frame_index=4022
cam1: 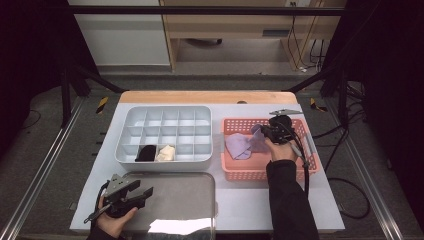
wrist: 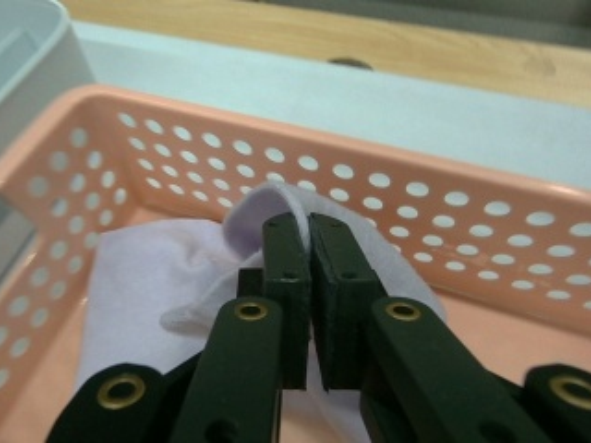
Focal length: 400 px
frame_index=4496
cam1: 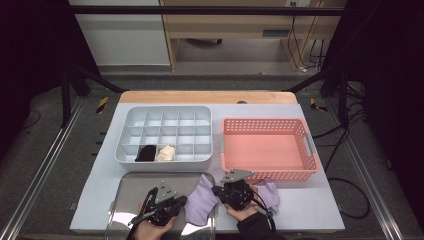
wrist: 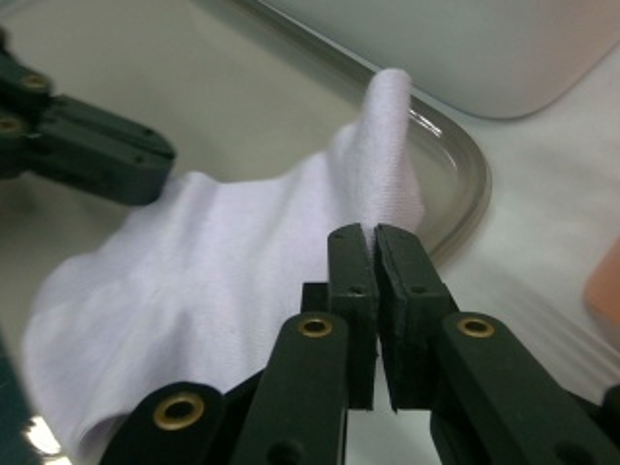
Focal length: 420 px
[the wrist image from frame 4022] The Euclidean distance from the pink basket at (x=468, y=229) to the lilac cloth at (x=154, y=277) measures 14.6 centimetres.
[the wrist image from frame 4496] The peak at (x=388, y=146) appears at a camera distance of 10.9 centimetres.
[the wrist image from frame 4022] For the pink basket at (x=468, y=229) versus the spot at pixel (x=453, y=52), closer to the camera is the pink basket at (x=468, y=229).
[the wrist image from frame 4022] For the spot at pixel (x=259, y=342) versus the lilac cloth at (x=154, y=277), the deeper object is the lilac cloth at (x=154, y=277).
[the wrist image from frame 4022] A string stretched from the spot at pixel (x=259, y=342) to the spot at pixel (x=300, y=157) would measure 11.6 centimetres.
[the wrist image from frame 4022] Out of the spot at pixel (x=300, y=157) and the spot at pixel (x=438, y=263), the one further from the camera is the spot at pixel (x=438, y=263).
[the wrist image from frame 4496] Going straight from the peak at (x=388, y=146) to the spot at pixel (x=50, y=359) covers 11.4 centimetres.
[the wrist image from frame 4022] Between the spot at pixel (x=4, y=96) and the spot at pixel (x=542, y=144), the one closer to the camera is the spot at pixel (x=4, y=96).
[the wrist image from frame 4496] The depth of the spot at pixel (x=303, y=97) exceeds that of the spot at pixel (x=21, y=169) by 4.9 centimetres.
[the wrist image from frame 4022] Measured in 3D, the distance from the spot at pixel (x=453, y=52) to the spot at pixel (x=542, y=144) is 12.4 centimetres.
